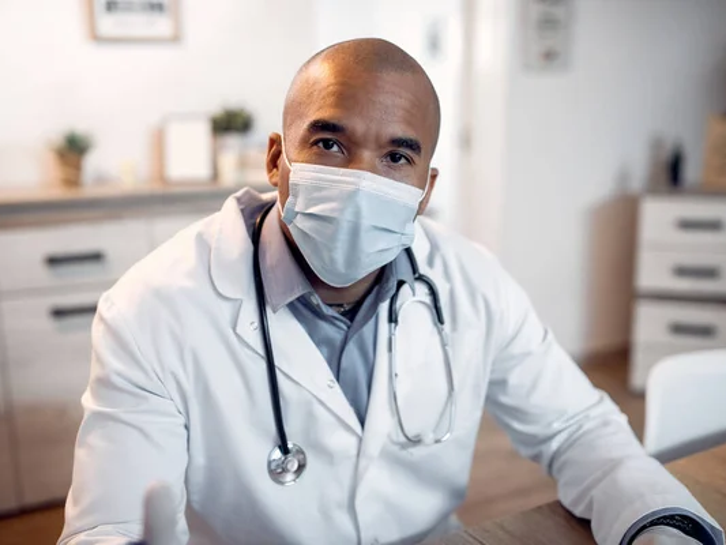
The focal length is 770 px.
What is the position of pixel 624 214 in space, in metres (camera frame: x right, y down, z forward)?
(1.16, -0.26, 3.45)

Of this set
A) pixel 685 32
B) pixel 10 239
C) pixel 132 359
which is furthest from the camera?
pixel 685 32

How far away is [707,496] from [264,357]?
65 centimetres

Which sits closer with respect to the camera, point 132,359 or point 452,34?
point 132,359

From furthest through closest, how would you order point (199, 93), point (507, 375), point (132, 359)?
point (199, 93) → point (507, 375) → point (132, 359)

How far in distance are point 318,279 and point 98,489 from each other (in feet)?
1.37

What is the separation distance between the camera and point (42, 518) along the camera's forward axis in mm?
2238

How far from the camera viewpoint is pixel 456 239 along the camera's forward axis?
1.34m

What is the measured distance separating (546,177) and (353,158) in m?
2.30

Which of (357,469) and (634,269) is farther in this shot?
(634,269)

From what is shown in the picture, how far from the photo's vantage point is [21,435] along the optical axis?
7.31 ft

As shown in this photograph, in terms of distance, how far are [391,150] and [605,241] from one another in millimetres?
2591

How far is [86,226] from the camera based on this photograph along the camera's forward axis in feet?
7.30

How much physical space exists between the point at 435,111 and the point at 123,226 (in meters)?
1.41

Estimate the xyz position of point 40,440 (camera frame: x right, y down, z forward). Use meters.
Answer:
(-0.95, 0.49, 2.25)

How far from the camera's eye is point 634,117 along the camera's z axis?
3365 millimetres

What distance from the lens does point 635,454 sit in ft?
3.66

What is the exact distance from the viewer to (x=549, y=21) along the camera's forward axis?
9.90 feet

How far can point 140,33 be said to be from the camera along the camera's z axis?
260cm

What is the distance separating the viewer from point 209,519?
1151 mm

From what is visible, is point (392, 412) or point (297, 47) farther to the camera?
point (297, 47)

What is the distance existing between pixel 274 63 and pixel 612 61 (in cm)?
142

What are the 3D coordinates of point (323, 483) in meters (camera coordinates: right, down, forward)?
(-0.06, 0.30, 1.11)
